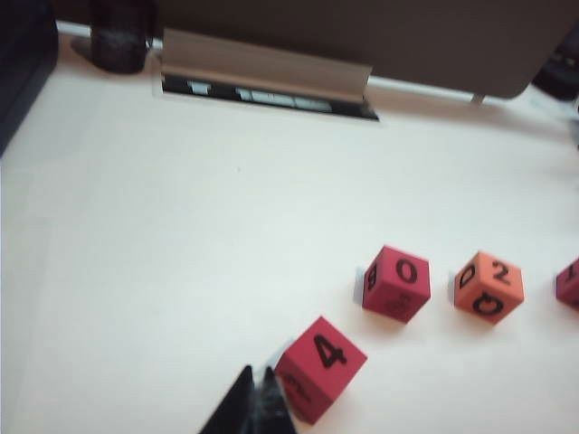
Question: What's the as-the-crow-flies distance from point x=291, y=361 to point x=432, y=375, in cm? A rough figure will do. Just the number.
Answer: 16

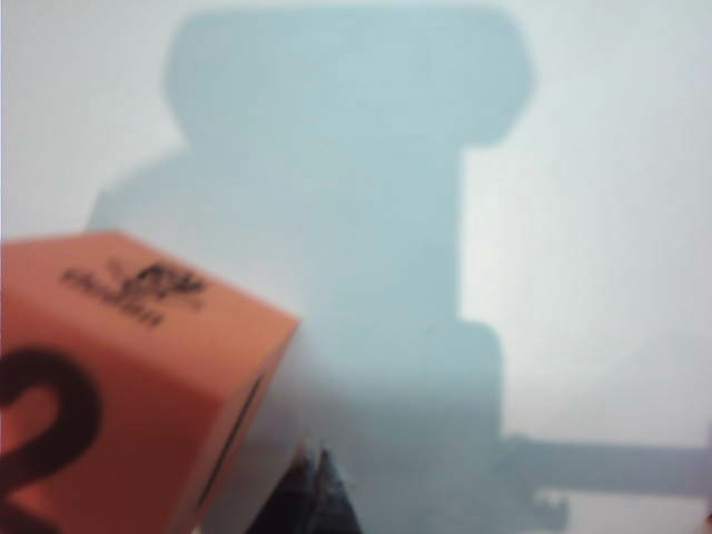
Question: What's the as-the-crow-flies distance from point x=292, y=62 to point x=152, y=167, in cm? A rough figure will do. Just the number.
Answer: 4

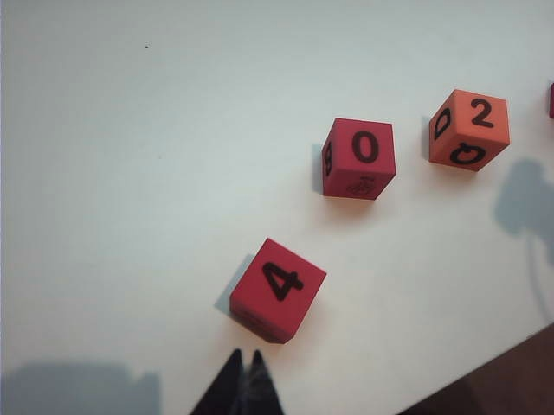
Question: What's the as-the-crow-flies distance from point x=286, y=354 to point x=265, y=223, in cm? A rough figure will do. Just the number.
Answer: 11

